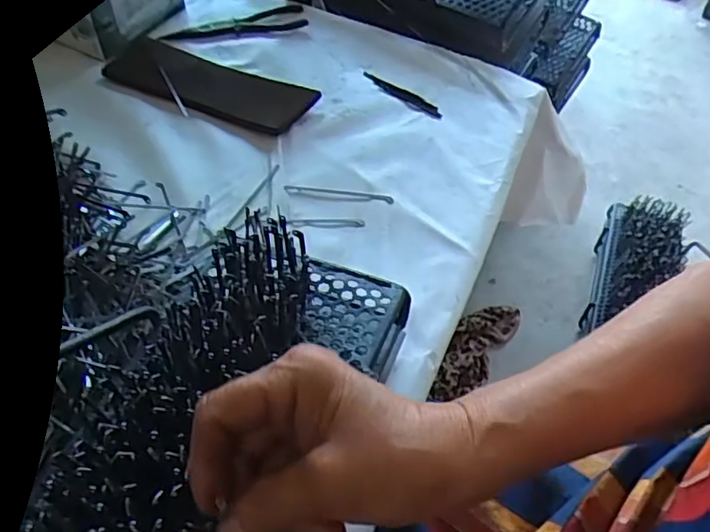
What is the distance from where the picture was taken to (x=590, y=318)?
115.2cm

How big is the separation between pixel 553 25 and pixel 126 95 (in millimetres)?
699

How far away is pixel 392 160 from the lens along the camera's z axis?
2.171 ft

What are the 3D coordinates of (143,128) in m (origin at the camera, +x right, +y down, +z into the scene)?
(-0.236, -0.154, 0.684)

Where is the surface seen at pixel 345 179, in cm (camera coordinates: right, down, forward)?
(-1.0, -9.0, 63.7)

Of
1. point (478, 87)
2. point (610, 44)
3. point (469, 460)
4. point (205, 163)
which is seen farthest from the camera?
point (610, 44)

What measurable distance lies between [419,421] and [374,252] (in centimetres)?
33.3

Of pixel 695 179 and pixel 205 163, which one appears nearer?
pixel 205 163

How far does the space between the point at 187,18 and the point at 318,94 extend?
0.294 meters

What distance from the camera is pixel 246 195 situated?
62.5 centimetres

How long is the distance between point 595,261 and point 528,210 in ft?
1.792

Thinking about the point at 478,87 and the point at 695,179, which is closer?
the point at 478,87

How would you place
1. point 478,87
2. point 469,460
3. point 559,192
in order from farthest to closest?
point 559,192, point 478,87, point 469,460

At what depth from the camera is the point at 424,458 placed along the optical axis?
9.38 inches

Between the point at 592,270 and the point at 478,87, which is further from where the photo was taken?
the point at 592,270

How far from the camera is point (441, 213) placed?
2.021 ft

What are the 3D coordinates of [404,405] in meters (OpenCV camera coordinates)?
(0.021, 0.058, 0.254)

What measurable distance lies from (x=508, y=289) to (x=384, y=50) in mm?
630

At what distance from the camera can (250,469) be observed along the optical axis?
265 mm

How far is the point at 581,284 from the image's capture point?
1270 mm

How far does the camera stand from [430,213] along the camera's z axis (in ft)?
2.008

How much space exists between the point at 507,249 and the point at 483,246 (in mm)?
772

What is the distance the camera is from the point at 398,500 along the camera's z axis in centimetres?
23.8
